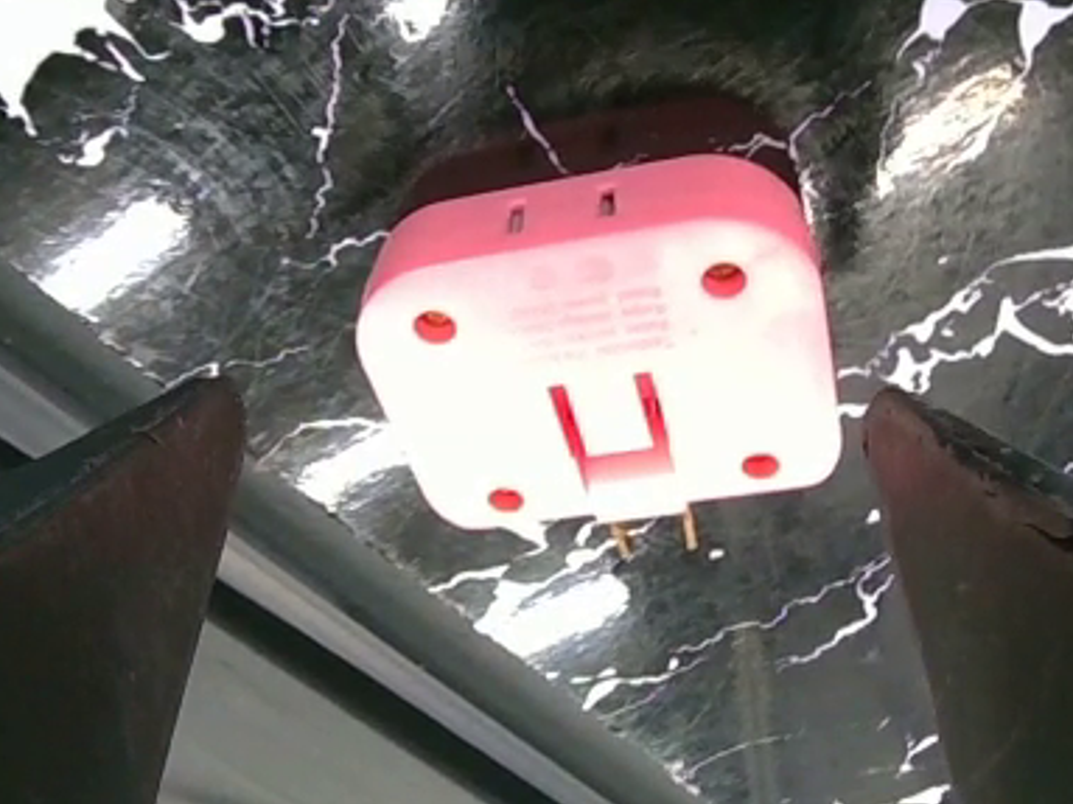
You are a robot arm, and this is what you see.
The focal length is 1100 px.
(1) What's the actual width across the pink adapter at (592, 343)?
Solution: About 6 centimeters.
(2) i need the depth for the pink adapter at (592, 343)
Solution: About 15 centimeters.
